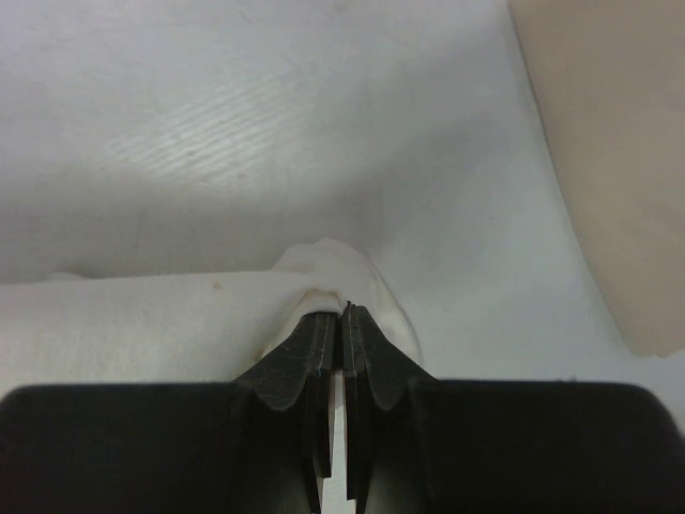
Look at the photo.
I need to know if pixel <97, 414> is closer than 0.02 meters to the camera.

no

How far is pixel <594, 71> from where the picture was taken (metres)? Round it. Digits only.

0.21

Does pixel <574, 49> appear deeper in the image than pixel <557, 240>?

no

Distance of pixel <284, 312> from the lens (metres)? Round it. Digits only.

0.18

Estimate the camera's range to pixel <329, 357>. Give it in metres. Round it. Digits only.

0.10

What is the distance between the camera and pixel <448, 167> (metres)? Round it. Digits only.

0.24

